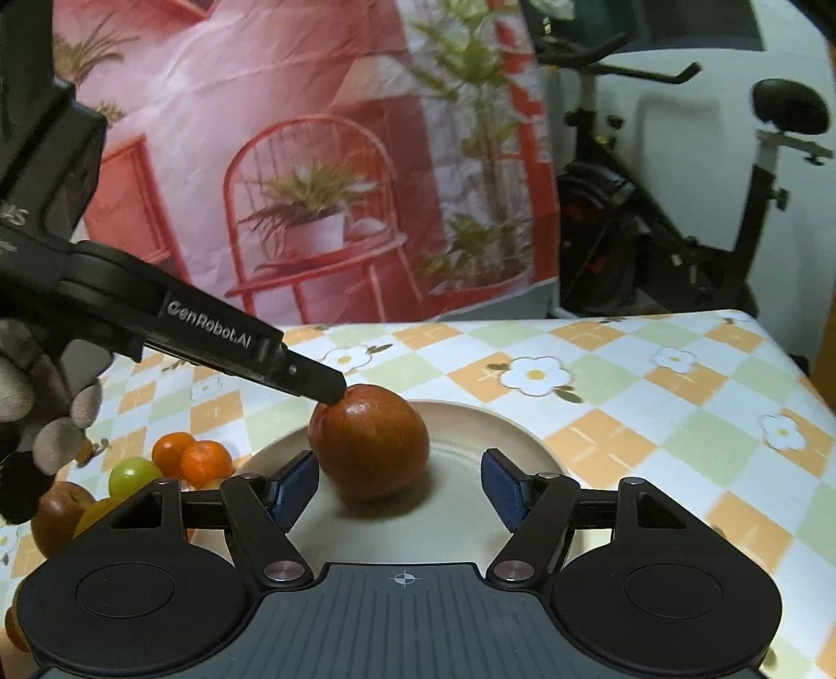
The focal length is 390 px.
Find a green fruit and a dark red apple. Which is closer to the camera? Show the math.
Green fruit: at (135, 472), depth ≈ 20.8 cm
Dark red apple: at (370, 442), depth ≈ 18.6 cm
Compare the depths: 18.6 < 20.8
Answer: dark red apple
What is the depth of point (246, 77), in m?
0.634
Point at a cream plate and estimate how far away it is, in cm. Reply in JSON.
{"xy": [445, 519], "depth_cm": 18.8}
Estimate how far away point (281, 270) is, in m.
0.871
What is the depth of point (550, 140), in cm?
98.4
